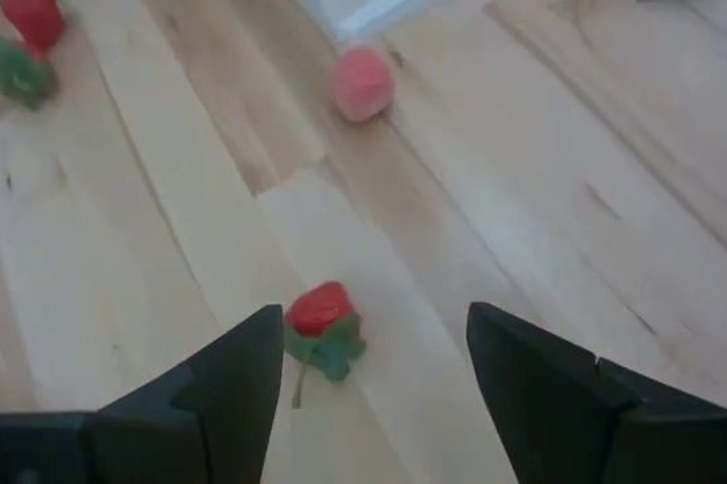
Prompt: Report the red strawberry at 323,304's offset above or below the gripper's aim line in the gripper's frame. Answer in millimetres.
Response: It's 24 millimetres down.

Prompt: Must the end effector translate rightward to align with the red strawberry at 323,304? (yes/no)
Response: no

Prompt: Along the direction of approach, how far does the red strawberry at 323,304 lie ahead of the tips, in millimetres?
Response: 52 millimetres ahead.

